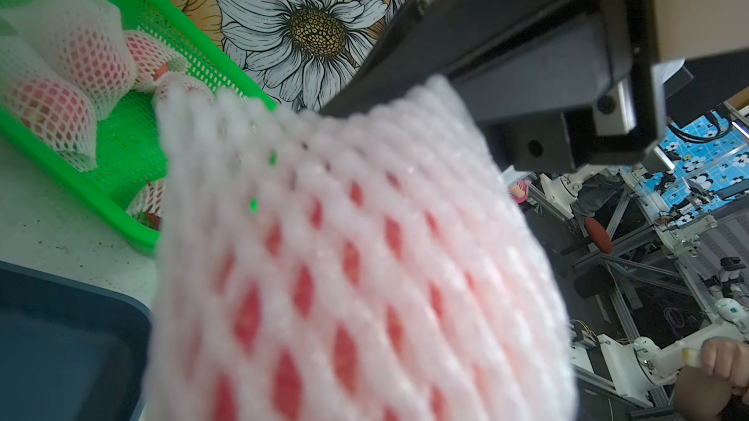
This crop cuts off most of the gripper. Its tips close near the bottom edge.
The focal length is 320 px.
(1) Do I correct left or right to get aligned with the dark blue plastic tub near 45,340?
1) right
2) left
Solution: 2
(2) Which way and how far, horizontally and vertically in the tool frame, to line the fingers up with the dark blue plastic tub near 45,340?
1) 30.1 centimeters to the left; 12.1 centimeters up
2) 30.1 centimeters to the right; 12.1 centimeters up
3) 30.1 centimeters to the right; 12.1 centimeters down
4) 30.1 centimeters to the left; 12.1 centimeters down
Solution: 4
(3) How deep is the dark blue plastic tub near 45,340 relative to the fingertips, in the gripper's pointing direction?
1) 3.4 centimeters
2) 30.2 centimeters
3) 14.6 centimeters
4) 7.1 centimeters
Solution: 3
